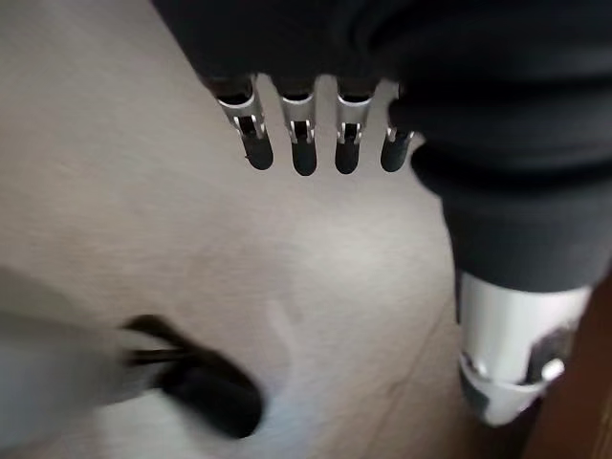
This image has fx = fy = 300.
range to pixel (331, 302) - 536 mm
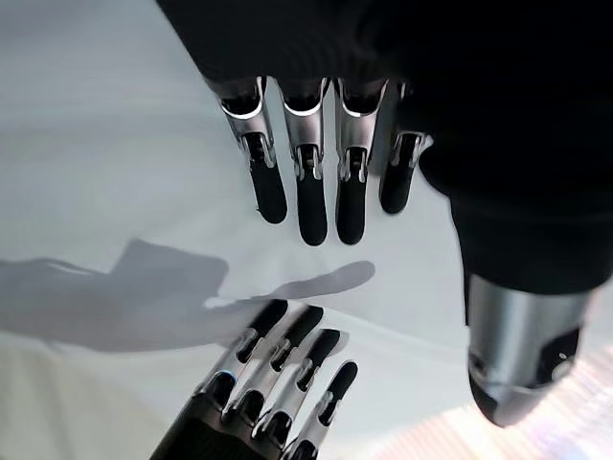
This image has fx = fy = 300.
range to pixel (54, 252) - 169 mm
